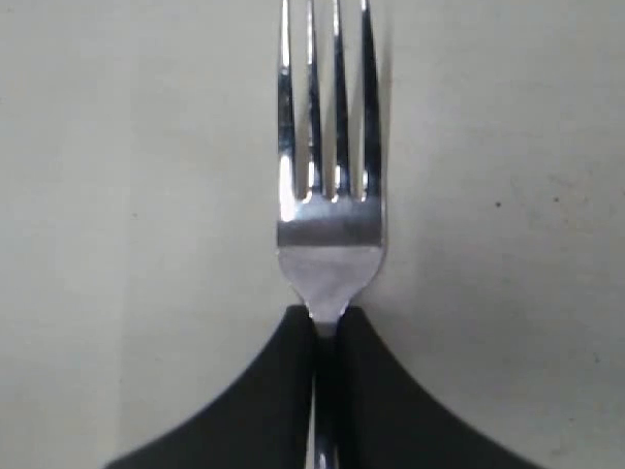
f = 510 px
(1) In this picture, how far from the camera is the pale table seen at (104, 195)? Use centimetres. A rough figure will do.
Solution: 14
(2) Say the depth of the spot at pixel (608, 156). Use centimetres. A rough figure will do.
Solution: 11
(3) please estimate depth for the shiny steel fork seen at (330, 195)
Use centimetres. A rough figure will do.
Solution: 12
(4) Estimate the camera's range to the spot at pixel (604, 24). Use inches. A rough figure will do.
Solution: 4
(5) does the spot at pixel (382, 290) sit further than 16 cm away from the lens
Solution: nope
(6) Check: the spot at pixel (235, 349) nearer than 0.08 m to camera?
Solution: nope
